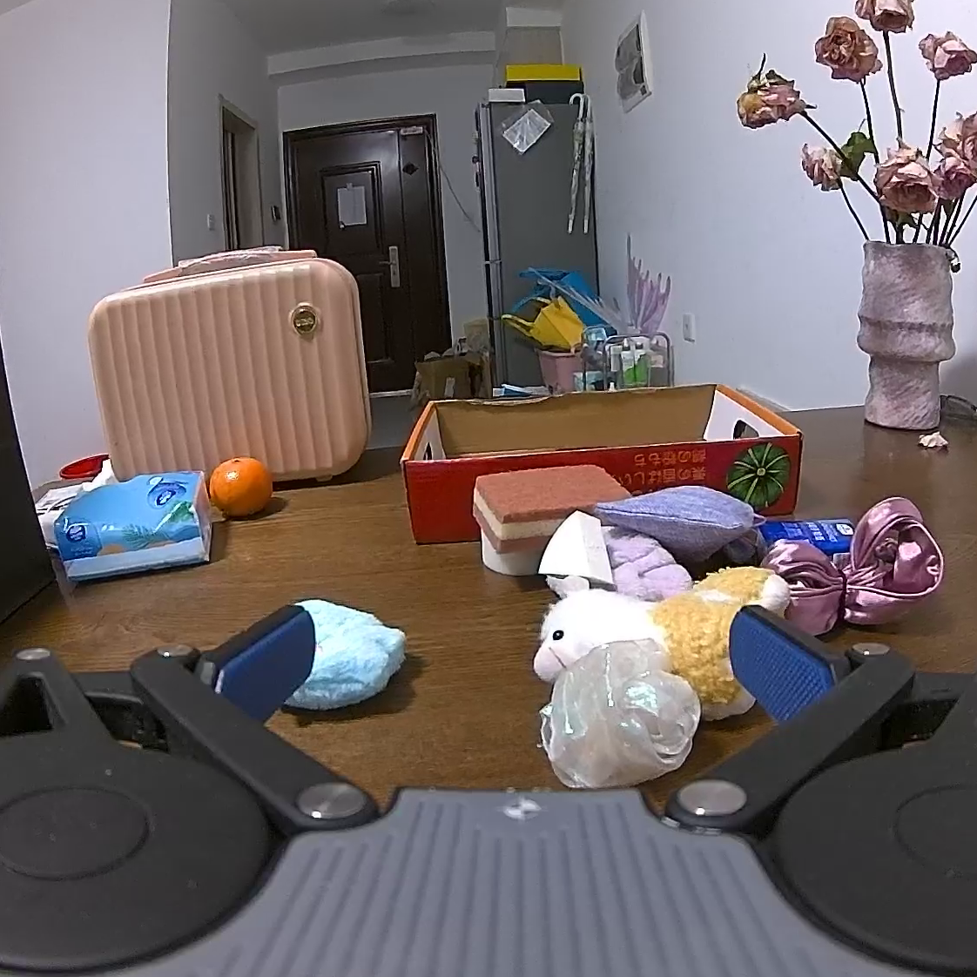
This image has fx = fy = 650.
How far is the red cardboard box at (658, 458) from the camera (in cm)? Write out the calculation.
Actual size ~ 32.1 cm
Opposite edges: (403, 474), (800, 450)
Size in the image = sqrt((800 - 403)**2 + (474 - 450)**2) = 398 px
Distance = focal length * actual size / size in the image = 650 * 32.1 / 398 = 52.4 cm
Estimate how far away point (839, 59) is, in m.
0.53
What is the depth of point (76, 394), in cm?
251.2
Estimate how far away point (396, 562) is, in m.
0.49
